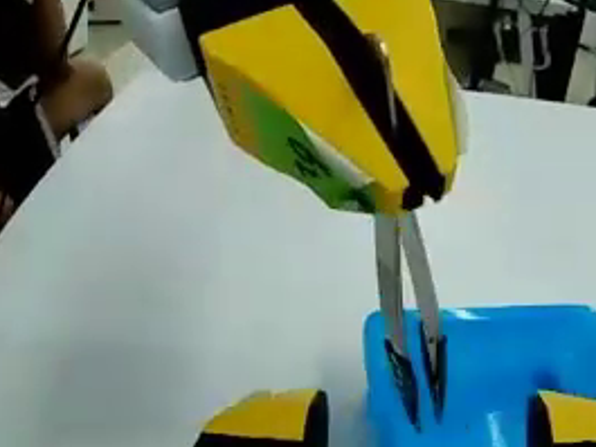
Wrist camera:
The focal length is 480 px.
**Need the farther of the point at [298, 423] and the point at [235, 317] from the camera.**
the point at [235, 317]

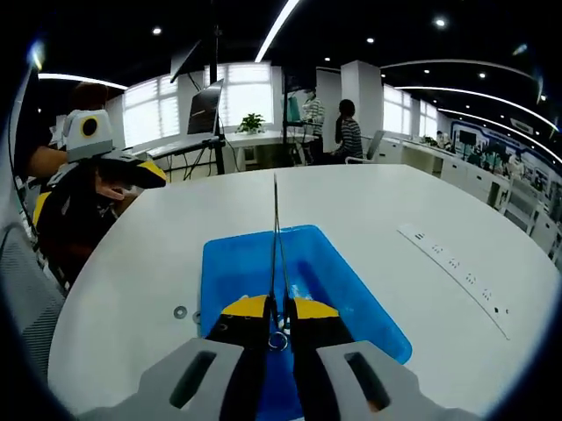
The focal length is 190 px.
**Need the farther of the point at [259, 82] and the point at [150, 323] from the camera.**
the point at [259, 82]

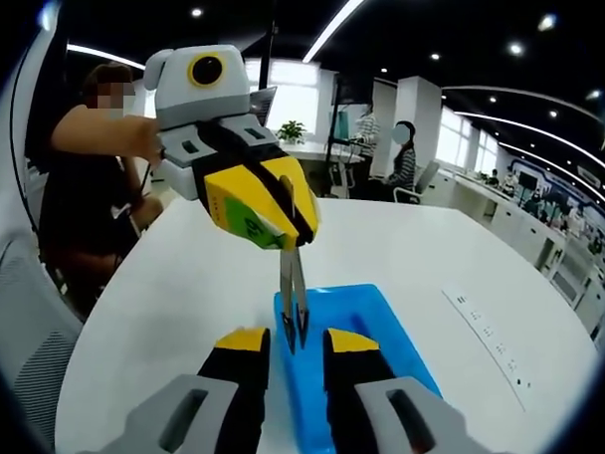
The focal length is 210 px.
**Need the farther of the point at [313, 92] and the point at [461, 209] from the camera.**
the point at [313, 92]

